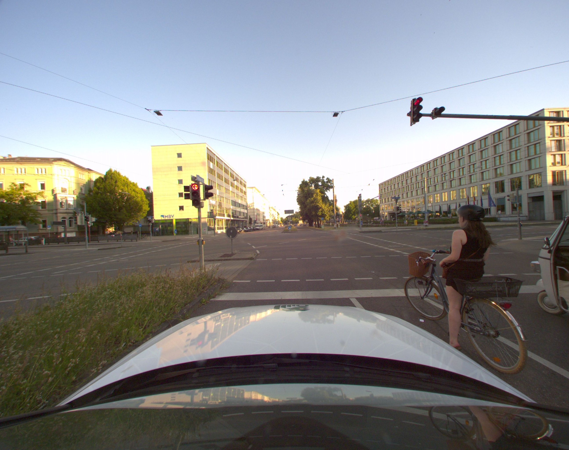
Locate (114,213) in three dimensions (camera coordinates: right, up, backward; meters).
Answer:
(-36.69, 2.07, -44.91)

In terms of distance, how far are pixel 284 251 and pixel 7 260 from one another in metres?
20.3

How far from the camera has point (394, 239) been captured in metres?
17.4

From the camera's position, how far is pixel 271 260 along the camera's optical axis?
372 inches

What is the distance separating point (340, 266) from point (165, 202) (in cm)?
5669

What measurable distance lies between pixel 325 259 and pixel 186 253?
31.7 ft

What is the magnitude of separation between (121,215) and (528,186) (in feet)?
293

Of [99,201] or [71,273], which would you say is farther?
[99,201]

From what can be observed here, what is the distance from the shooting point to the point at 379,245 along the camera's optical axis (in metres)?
14.1

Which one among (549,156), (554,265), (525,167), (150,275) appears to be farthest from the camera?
(525,167)

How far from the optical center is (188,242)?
24.6 meters

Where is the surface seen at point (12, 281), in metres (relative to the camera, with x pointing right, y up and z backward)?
(-10.80, -2.23, -8.34)

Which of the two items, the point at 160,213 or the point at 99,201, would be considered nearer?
the point at 99,201

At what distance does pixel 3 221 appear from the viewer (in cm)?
3817

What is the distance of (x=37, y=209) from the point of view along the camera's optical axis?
43.5 m

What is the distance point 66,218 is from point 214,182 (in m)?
31.4

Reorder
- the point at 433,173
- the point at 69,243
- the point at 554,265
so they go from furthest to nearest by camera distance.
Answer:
the point at 433,173 > the point at 69,243 > the point at 554,265

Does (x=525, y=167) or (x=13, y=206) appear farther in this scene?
(x=525, y=167)

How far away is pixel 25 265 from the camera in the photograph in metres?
12.5

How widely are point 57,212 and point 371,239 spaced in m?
59.8

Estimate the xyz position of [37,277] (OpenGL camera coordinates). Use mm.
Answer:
(-10489, -2217, -8897)

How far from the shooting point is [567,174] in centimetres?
4366

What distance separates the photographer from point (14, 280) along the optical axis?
8.62 m
